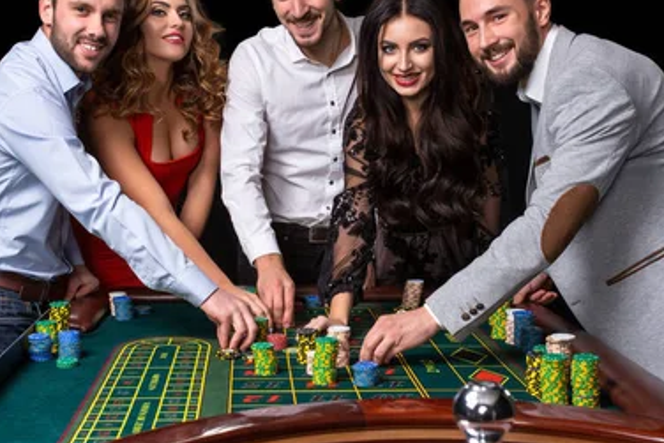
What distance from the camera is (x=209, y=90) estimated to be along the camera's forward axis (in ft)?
13.8

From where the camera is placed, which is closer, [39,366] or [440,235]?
[39,366]

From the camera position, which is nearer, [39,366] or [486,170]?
[39,366]

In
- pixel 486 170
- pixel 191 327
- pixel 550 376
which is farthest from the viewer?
pixel 486 170

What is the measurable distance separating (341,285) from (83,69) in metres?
1.38

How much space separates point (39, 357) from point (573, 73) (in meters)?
1.91

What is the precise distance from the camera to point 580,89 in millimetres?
2920

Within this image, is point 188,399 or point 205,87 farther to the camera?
point 205,87

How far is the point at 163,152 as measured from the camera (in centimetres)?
421

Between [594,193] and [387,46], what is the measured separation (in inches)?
45.4

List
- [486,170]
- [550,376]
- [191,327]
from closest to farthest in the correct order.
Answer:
1. [550,376]
2. [191,327]
3. [486,170]

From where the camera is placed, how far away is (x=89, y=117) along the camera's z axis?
13.5 ft

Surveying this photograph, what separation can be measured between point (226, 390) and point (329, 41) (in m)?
2.21

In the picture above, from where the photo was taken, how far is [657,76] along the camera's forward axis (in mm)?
3160

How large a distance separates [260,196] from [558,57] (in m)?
1.46

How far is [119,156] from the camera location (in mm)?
4024

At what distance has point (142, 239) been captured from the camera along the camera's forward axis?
3.25 m

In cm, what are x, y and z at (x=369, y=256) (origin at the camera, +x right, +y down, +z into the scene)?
(15, 14, 362)

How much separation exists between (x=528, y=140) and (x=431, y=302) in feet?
8.88

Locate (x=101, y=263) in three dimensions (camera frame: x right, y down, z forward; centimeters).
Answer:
(-103, 19, 408)

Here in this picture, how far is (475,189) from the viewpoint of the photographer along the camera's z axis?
12.7 ft

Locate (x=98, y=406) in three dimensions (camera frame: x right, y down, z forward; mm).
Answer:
(-604, 479, 2347)

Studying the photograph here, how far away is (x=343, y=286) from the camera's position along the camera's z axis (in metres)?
3.45
